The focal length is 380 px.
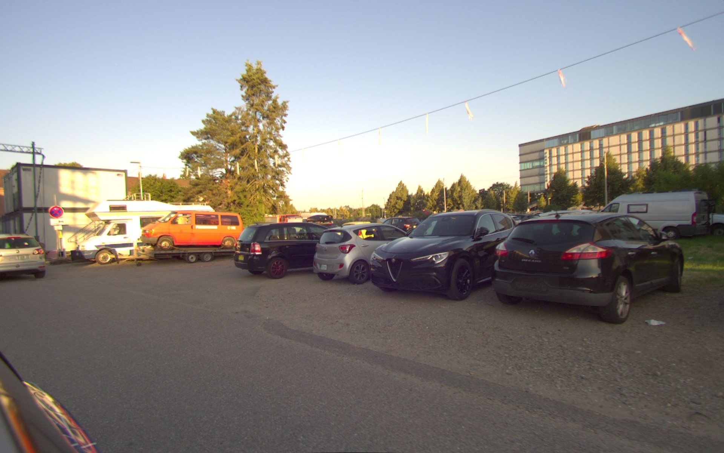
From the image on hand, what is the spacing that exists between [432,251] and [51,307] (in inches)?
308

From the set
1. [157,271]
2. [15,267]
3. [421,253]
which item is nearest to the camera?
[421,253]

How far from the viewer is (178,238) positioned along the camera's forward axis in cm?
1748

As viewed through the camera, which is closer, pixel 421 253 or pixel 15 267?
pixel 421 253

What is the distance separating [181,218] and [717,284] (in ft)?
61.8

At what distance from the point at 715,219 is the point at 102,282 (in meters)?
27.9

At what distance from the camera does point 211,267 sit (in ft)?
51.8

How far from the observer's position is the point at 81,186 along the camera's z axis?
25.4 metres

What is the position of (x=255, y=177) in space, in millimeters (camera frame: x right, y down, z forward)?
(-12220, -5603, 45614)

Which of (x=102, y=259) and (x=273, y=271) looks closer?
(x=273, y=271)

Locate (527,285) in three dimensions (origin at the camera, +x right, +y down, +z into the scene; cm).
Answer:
(241, 82, 529)

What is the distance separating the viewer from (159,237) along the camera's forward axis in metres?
17.2

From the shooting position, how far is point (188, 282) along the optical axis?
1133 centimetres

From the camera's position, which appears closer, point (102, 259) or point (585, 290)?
point (585, 290)

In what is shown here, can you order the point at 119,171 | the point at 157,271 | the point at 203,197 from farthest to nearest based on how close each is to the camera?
1. the point at 203,197
2. the point at 119,171
3. the point at 157,271

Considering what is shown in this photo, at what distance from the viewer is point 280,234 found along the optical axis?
11.0 metres

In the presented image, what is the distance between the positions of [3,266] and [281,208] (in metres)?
33.2

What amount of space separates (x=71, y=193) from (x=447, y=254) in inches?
1096

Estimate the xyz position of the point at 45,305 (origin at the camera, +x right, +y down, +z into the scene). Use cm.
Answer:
(-668, 166, 807)

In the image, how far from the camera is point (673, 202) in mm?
18832

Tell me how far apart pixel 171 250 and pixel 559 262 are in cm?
1713

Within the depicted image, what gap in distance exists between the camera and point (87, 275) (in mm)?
14199

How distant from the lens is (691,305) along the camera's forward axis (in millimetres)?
5657
